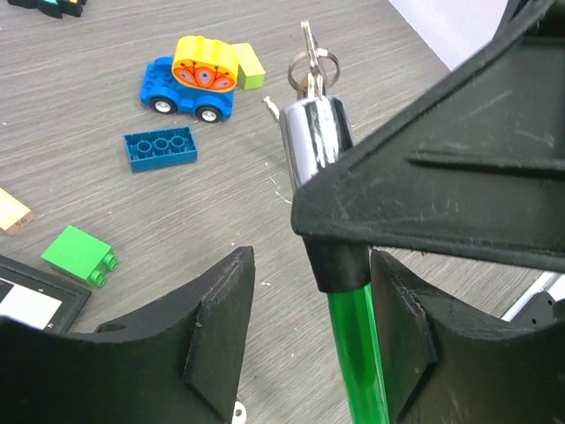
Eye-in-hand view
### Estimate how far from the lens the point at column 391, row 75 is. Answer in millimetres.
Somewhere near 550 millimetres.

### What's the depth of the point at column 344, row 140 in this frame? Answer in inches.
Approximately 4.4 inches.

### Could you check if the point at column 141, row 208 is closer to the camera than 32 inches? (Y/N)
Y

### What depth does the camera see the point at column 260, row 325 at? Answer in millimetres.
About 353 millimetres from the camera.

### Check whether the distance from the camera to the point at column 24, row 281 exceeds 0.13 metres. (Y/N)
Y

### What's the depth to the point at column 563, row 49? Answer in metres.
Maybe 0.085 metres.

